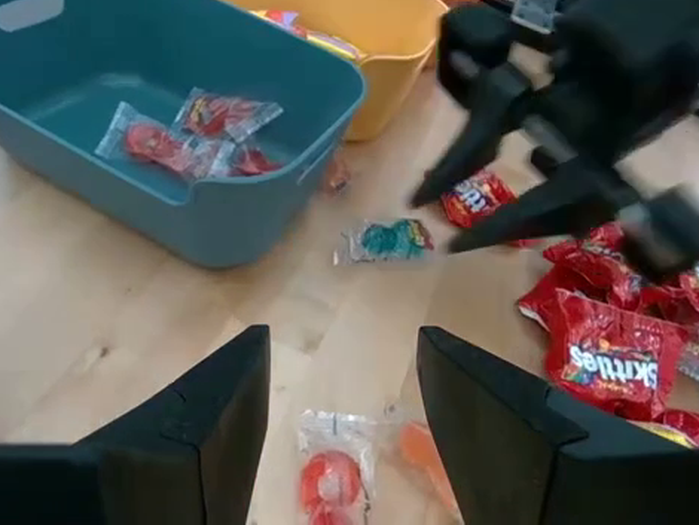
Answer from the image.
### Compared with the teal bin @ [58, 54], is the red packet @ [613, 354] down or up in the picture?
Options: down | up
down

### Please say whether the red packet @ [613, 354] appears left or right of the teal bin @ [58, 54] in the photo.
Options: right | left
right

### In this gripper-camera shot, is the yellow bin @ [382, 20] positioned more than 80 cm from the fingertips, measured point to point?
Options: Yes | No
No

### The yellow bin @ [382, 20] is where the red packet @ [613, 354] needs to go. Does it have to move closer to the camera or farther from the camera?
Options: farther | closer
farther

